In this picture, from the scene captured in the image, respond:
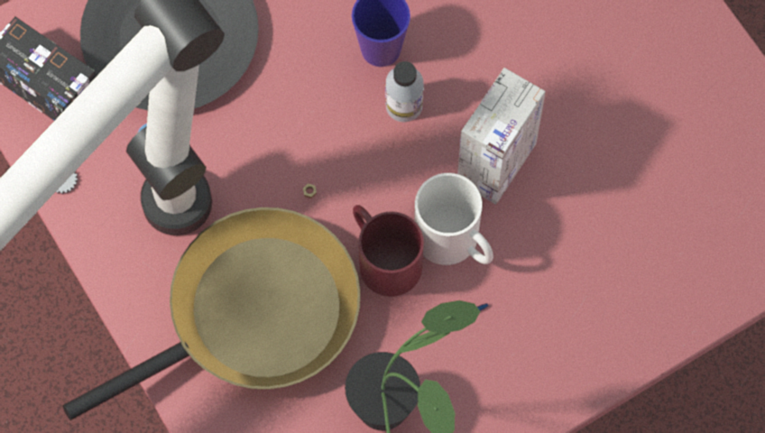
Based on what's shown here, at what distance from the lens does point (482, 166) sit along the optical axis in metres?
2.725

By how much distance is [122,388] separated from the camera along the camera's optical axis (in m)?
2.672

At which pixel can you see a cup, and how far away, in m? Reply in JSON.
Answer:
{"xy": [381, 29], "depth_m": 2.891}

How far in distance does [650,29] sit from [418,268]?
480 mm

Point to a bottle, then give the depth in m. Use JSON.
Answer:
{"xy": [404, 92], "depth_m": 2.777}

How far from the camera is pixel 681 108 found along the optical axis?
2.862 m

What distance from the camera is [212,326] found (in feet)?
9.041

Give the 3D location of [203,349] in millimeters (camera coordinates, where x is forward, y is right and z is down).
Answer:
(2735, -226, 168)

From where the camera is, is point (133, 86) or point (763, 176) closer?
point (133, 86)

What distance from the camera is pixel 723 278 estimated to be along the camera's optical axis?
2782 mm

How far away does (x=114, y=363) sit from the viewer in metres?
3.575

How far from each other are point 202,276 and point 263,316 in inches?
3.77

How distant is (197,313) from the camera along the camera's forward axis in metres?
2.761

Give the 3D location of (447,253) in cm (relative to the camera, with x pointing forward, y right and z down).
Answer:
(274.7, 8.2, 4.7)

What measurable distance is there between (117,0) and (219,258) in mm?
391

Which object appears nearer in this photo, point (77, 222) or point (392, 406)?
point (392, 406)

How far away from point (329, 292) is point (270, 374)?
132 millimetres

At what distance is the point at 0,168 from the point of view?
3693mm
